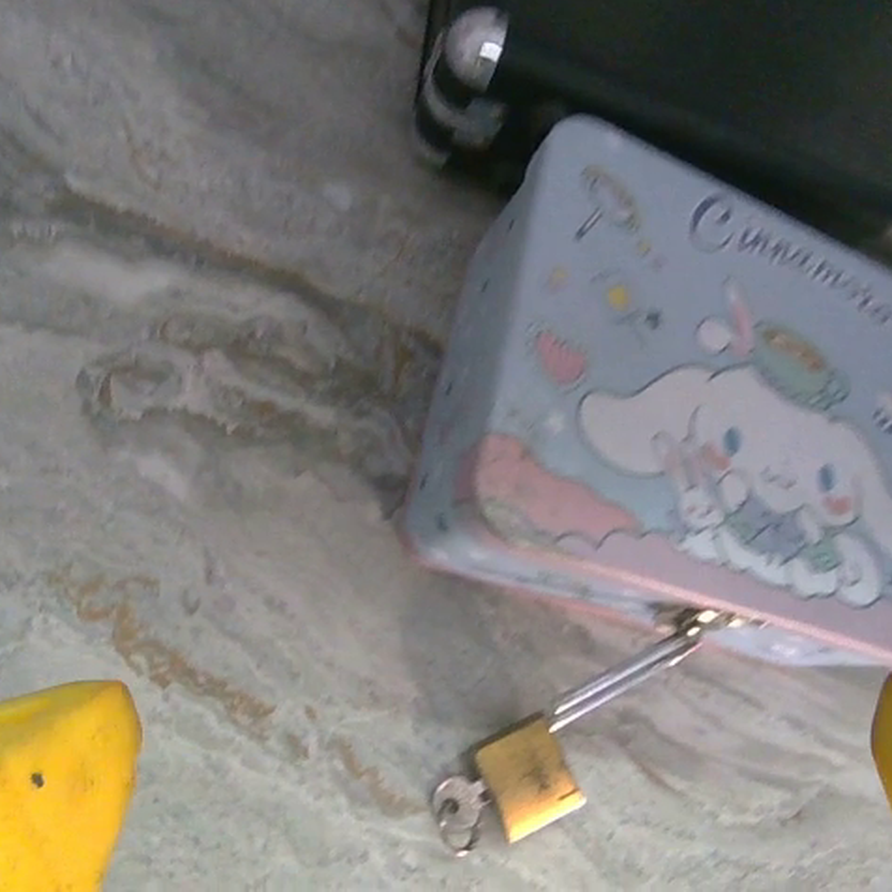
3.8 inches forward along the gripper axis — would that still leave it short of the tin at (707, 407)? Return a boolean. true
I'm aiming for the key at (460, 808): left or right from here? left
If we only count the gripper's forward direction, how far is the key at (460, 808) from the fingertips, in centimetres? 8.5 centimetres
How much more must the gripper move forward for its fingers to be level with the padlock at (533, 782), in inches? 3.4 inches
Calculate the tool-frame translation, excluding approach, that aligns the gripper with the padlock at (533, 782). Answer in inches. 0.4 inches right / 4.5 inches down
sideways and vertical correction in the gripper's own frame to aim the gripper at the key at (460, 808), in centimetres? 1.2 centimetres left / 12.6 centimetres down
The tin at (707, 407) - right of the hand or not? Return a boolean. true
